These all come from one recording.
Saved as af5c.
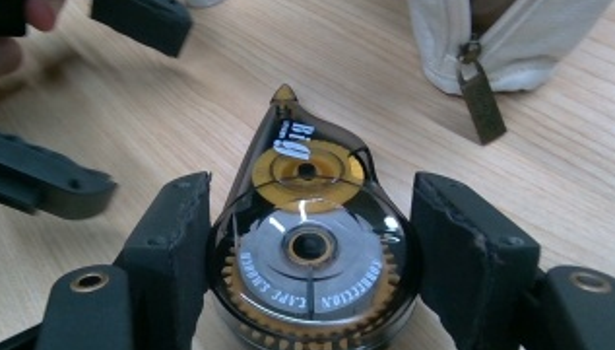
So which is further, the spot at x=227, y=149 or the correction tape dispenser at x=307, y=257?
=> spot at x=227, y=149
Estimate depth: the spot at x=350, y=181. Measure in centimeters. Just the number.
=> 9.8
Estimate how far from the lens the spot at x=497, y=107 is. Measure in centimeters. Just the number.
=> 14.1
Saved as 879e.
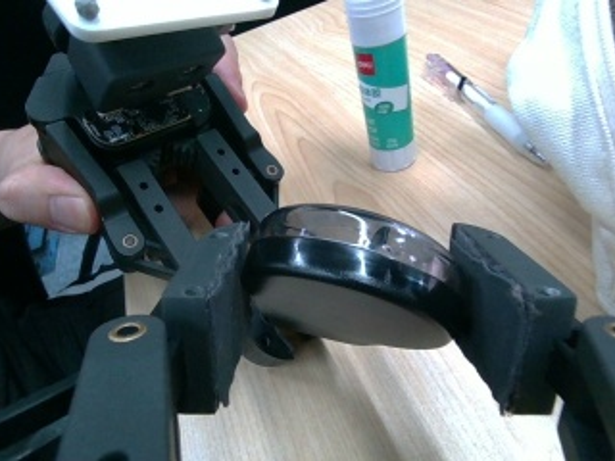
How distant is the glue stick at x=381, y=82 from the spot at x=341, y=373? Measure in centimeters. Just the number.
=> 13.3
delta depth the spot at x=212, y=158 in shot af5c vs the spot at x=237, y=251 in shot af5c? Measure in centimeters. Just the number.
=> 6.9
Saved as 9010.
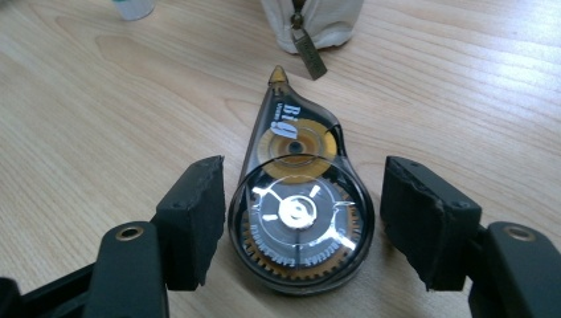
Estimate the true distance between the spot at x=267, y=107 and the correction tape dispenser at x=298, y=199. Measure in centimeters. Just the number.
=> 4.5
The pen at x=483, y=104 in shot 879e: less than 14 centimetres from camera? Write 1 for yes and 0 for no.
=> 0
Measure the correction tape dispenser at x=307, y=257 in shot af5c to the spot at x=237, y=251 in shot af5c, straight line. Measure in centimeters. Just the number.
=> 1.5
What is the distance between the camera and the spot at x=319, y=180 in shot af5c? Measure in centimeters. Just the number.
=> 9.9
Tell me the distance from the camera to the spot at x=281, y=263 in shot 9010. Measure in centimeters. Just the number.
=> 8.0
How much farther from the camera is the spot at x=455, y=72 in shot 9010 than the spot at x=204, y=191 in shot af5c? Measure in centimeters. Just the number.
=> 5.3
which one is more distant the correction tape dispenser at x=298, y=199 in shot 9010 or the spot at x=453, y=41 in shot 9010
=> spot at x=453, y=41 in shot 9010
